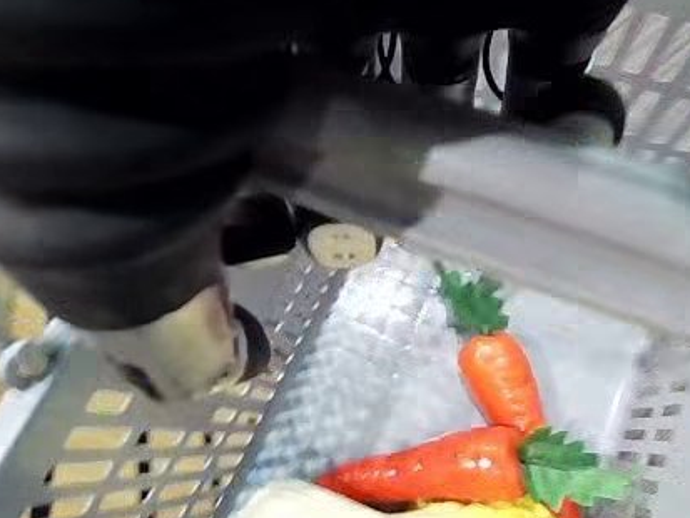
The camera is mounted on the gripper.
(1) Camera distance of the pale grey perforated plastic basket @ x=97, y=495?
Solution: Estimated at 19.1 cm.
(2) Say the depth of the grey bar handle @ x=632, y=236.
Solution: It's about 6.5 cm away.
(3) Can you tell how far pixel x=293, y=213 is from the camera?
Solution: 11.0 cm.
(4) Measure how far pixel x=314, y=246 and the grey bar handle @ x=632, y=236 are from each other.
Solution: ~6.2 cm
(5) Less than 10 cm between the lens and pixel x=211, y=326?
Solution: yes
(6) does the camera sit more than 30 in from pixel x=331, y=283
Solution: no
